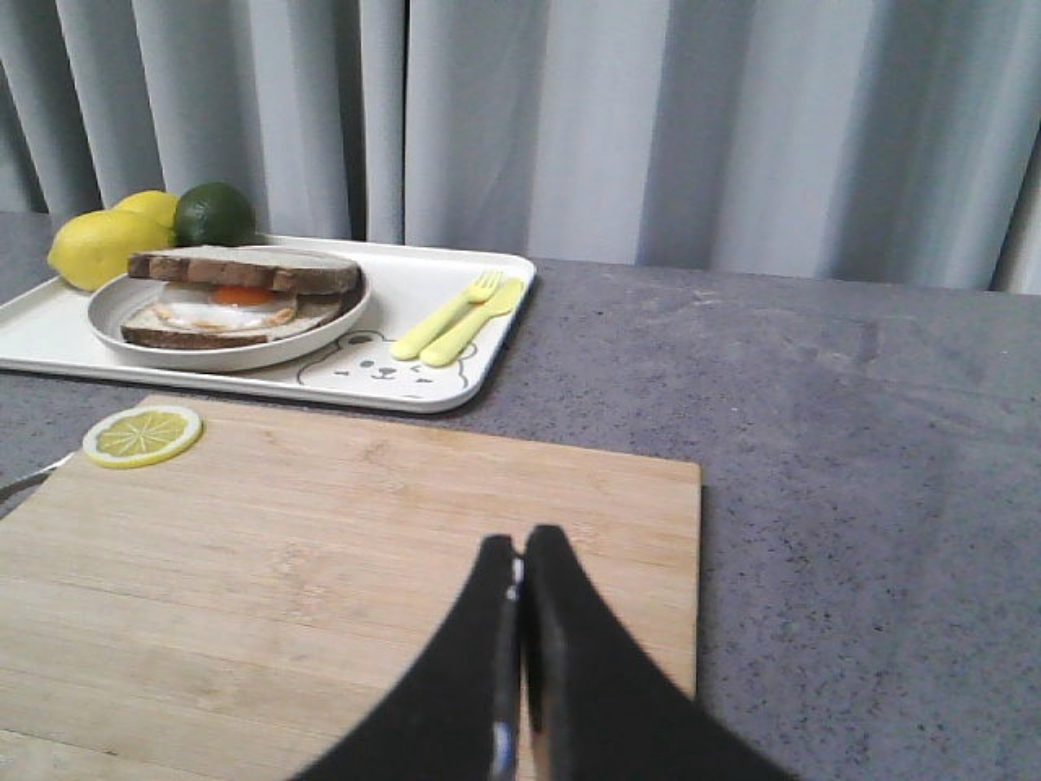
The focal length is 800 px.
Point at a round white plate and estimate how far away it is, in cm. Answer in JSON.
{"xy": [124, 293], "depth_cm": 61.6}
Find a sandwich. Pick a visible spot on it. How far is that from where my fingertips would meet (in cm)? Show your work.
Where the fingertips would meet: pixel (536, 591), depth ≈ 11.7 cm
Sandwich: pixel (225, 296), depth ≈ 57.5 cm
Ahead = object depth - fingertip depth = 57.5 - 11.7 = 45.8 cm
Right of the fingertips ≈ -21.0 cm
Down from the fingertips ≈ -8.5 cm
Total distance = √(ahead² + right² + down²) = √(45.8² + (-21.0)² + (-8.5)²) = 51.1 cm
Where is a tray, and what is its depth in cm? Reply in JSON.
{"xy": [44, 332], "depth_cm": 58.5}
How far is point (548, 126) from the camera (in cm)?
74.9
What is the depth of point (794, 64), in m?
0.65
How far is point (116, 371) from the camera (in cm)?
52.5
